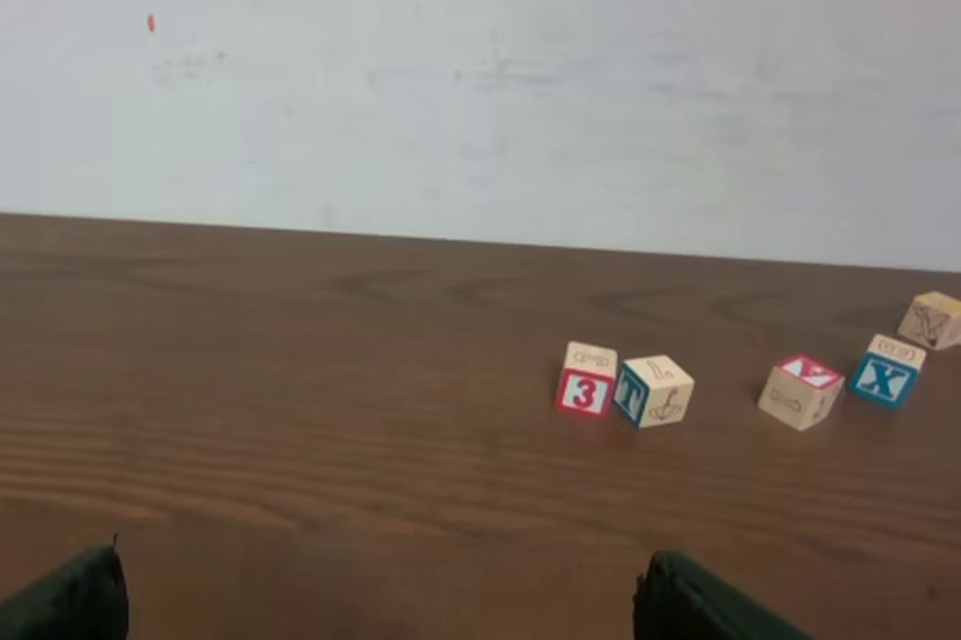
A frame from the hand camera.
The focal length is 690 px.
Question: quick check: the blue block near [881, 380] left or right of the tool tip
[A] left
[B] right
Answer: [B]

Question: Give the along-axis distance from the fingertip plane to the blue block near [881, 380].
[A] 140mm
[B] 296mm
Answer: [B]

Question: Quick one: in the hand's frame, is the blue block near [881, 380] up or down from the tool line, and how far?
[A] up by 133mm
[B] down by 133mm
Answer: [B]

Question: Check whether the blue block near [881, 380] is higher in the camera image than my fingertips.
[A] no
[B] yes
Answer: [B]

